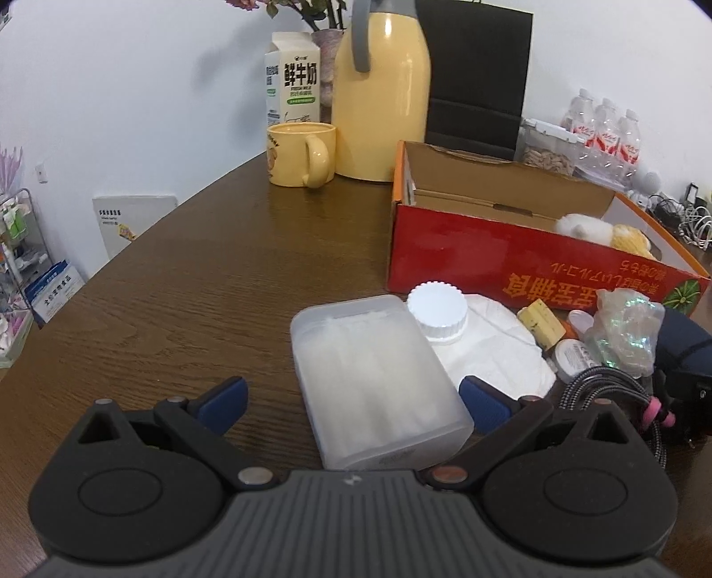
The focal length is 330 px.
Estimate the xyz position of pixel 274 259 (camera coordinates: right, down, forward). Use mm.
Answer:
(-67, -32, 277)

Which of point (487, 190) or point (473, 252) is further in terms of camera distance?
point (487, 190)

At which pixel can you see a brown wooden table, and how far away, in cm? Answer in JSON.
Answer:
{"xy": [177, 289], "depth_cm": 23.9}

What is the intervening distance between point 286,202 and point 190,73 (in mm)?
574

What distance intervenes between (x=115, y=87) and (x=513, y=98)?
39.40 inches

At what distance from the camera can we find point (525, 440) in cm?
7.2

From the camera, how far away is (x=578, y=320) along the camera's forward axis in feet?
0.691

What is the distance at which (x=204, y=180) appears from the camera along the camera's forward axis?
76.9 centimetres

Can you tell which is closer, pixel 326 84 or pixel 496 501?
pixel 496 501

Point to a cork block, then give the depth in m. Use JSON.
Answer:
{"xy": [541, 323], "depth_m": 0.191}

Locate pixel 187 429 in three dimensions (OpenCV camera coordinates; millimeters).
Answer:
(-44, 35, 74)

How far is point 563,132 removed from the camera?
1.384ft

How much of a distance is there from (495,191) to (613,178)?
1.297 feet

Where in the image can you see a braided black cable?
(600, 391)

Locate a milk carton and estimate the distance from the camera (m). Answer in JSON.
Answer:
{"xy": [293, 85], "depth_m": 0.444}

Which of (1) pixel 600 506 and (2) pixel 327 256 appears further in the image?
(2) pixel 327 256

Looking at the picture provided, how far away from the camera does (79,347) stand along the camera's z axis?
18.1 centimetres

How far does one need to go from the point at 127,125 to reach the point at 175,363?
0.912 meters

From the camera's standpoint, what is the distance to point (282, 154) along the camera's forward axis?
1.286ft

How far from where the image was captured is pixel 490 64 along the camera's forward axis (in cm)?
41.6

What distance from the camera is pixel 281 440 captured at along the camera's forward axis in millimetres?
149

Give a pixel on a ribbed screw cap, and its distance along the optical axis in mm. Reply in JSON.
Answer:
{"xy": [438, 311], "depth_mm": 188}

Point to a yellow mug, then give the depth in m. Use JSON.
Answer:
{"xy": [300, 154], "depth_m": 0.385}
